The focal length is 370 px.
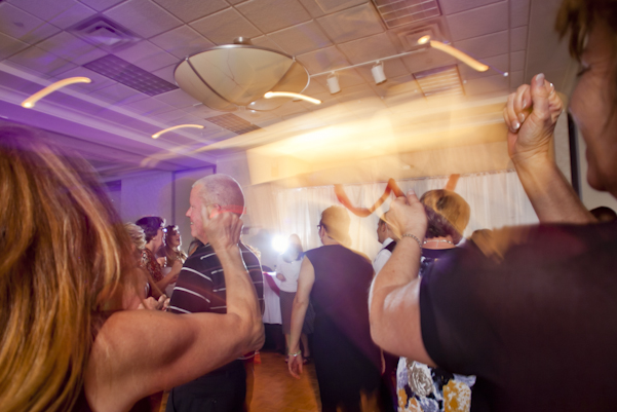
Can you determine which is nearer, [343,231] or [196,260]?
[196,260]

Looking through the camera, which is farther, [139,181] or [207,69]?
[139,181]

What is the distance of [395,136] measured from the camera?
654cm

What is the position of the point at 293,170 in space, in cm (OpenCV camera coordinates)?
(-37, -69, 748)

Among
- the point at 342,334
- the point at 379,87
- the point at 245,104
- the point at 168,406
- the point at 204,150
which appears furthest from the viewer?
the point at 204,150

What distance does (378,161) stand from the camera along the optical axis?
6855 millimetres

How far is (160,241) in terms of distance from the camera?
3.43 m

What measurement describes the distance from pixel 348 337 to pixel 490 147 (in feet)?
16.3

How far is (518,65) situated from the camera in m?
4.56

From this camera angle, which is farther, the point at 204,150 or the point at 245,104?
the point at 204,150

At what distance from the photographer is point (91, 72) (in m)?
4.10

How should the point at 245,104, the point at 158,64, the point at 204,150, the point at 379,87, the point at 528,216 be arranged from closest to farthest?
the point at 245,104
the point at 158,64
the point at 379,87
the point at 528,216
the point at 204,150

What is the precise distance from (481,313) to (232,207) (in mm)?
1418

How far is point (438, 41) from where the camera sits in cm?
395

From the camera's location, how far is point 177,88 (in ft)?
15.2

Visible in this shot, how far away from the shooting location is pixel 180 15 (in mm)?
3260

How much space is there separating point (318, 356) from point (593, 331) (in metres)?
2.11

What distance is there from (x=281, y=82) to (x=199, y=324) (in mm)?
2682

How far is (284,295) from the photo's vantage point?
215 inches

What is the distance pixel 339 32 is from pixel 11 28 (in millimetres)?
3019

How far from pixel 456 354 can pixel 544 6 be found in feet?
12.6

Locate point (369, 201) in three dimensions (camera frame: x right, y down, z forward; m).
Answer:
(1.03, -0.04, 6.84)

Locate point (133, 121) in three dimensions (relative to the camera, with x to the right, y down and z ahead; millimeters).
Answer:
(-2732, -1282, 5599)
